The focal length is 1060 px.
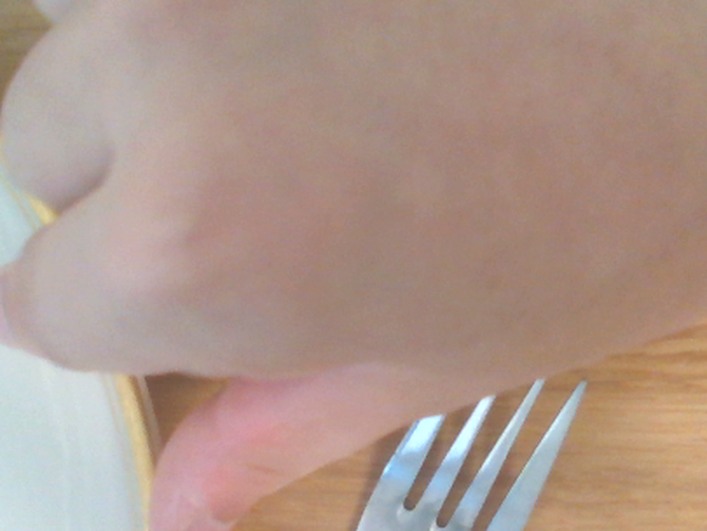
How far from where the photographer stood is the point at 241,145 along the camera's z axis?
110 mm

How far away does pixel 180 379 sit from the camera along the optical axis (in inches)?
7.94

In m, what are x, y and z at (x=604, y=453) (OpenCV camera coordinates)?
(0.046, 0.035, 0.193)

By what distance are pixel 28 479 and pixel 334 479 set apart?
55mm

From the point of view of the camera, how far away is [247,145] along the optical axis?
110mm

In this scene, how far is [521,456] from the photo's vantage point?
0.194 metres

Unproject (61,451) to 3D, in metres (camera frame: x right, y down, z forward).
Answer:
(-0.053, 0.034, 0.194)

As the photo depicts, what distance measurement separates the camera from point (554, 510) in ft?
0.634

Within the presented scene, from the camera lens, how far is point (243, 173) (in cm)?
11.0

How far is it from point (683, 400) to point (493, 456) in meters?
0.036

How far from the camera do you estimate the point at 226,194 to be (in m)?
0.110

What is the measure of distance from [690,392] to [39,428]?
119mm

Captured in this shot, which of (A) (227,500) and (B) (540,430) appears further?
(B) (540,430)

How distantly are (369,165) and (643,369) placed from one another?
0.105 meters

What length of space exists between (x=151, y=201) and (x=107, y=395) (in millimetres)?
87

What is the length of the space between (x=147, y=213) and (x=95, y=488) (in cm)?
9.4

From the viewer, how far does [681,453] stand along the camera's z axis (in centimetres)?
19.2

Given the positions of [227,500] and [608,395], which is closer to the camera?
[227,500]

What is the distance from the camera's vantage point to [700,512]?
0.625 ft

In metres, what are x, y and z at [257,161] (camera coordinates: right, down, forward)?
(-0.010, -0.011, 0.109)
